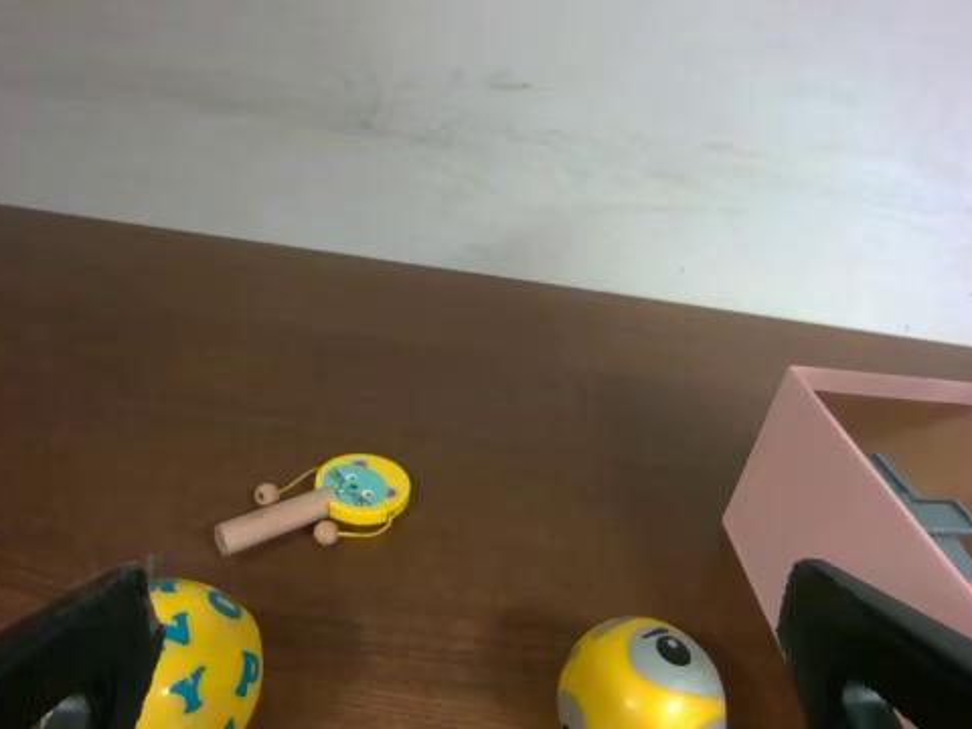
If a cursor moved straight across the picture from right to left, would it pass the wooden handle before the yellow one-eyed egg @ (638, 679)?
no
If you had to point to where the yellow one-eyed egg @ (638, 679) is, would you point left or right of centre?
right
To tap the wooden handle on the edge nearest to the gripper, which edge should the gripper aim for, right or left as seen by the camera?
right
